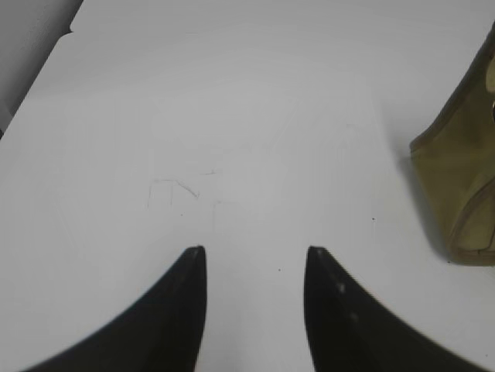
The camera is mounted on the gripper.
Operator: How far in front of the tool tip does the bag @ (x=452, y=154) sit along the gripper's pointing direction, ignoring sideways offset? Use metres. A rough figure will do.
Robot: 0.27
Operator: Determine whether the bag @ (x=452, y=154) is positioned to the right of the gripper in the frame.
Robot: Yes
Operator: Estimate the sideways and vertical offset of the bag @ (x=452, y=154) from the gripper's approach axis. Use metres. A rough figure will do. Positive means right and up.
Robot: (0.21, -0.05)
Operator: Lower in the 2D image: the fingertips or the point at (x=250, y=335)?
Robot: The point at (x=250, y=335)
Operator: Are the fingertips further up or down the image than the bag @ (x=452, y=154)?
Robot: Down
